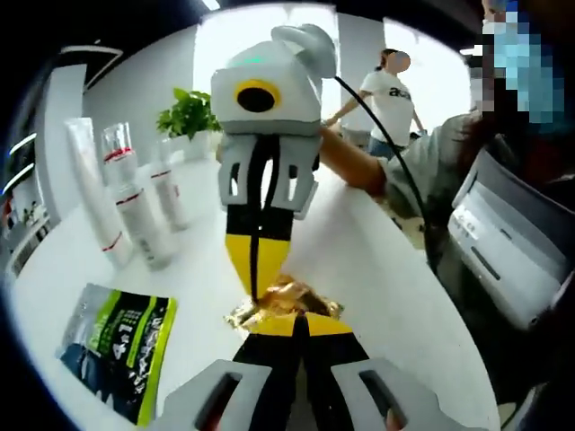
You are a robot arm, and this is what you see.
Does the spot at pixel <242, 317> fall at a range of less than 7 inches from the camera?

yes

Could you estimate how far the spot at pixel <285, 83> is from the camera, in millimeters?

approximately 83 millimeters

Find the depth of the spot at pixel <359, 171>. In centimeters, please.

approximately 32.6 centimeters

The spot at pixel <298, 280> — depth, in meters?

approximately 0.157 meters

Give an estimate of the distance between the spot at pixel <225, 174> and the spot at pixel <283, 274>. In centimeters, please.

approximately 9.5 centimeters

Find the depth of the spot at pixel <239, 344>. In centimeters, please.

approximately 10.6 centimeters

